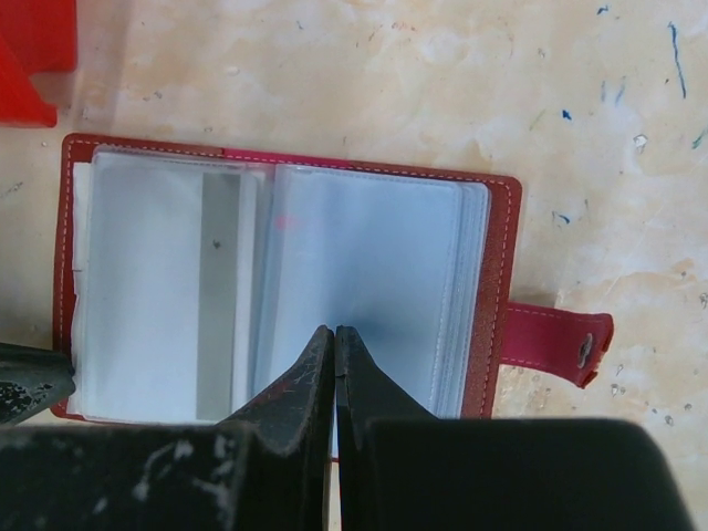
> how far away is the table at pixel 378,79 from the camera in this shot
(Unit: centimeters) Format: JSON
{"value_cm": 16.3}
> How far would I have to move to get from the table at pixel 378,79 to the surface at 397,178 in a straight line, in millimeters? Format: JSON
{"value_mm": 35}
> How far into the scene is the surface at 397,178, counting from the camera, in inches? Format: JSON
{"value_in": 6.3}
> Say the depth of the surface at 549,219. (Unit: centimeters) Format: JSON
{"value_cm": 16.1}
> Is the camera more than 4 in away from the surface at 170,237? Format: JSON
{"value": true}
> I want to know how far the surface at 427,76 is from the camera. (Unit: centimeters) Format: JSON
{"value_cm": 16.2}
